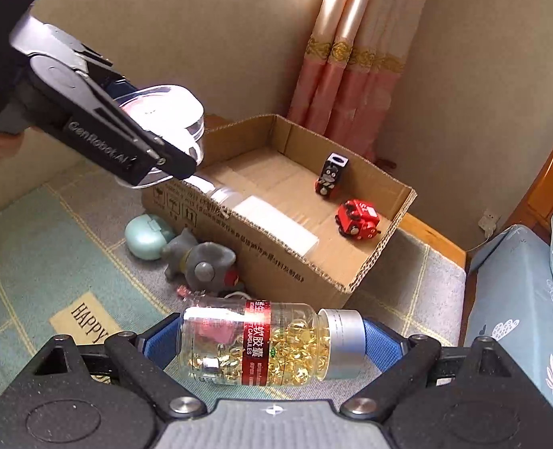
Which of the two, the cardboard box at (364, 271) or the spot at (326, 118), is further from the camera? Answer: spot at (326, 118)
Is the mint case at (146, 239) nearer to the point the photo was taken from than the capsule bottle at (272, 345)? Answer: no
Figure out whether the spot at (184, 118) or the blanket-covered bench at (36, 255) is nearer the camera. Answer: spot at (184, 118)
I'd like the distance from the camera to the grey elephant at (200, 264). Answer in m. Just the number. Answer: 0.241
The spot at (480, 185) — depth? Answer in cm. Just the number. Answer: 113.7
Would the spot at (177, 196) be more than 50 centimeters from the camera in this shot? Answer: no
